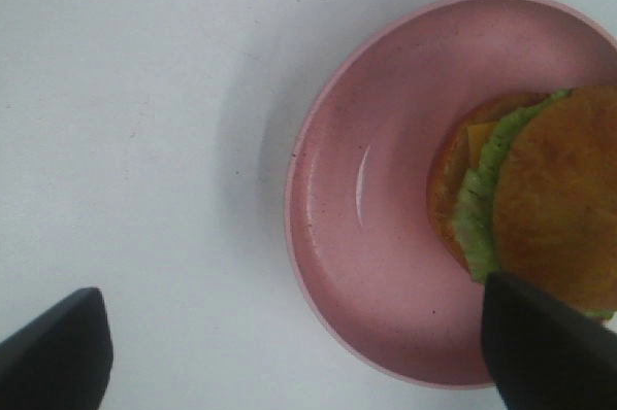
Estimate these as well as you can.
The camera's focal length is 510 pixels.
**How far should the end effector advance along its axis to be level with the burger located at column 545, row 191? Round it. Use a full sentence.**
The approach depth from the fingertips to the burger located at column 545, row 191 is about 9cm.

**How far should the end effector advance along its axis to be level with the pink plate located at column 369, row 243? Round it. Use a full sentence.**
The approach depth from the fingertips to the pink plate located at column 369, row 243 is about 13cm.

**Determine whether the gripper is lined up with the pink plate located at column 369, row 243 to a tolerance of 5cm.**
no

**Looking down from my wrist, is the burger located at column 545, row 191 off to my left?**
no

